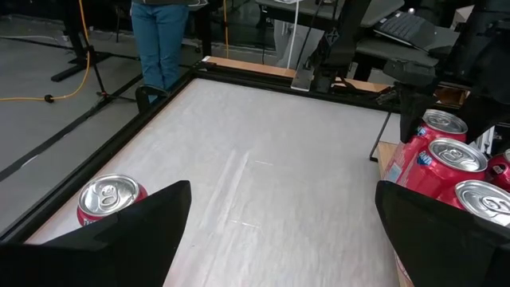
Assuming grippers parked at each side edge of the image and the closer one picks things up, will the right gripper pick up the Diet Coke can at (441, 124)?
=> Yes
Moving sideways at a steady speed, the Diet Coke can at (441, 124) would exit the picture slowest by heading which way, left or right?
=> Left
Should an alarm that triggers when the red can at (450, 163) is left of the gripper in the camera view stay silent?
=> Yes
